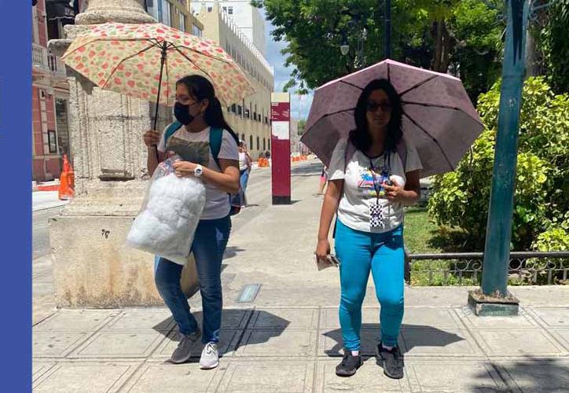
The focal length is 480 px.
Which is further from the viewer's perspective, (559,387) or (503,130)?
(503,130)

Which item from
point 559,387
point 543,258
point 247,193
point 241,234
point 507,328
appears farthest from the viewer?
point 247,193

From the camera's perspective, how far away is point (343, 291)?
314 cm

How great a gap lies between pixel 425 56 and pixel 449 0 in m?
13.1

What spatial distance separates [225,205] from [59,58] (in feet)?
6.25

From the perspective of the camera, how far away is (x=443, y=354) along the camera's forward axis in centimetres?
343

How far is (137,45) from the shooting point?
3.52m

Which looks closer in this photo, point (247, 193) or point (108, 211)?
point (108, 211)

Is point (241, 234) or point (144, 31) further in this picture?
point (241, 234)

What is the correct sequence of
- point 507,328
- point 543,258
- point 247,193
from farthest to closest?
point 247,193 → point 543,258 → point 507,328

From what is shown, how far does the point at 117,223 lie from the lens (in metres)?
4.33

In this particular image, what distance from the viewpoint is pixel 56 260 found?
440 cm

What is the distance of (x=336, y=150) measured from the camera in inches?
123

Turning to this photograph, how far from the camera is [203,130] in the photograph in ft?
10.7

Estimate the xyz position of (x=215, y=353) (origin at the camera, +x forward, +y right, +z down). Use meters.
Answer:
(3.36, -0.49, 1.11)

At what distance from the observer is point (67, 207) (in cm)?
450

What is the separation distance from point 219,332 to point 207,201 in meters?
1.18

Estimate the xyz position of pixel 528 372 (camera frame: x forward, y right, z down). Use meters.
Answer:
(3.15, 1.61, 1.16)

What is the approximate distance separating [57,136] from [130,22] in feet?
80.9

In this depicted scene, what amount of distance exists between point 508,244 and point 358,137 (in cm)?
187

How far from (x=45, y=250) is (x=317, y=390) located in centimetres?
661

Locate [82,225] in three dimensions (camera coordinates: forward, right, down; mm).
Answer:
(4359, -1848, 263)

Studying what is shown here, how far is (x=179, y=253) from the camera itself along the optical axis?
317 cm
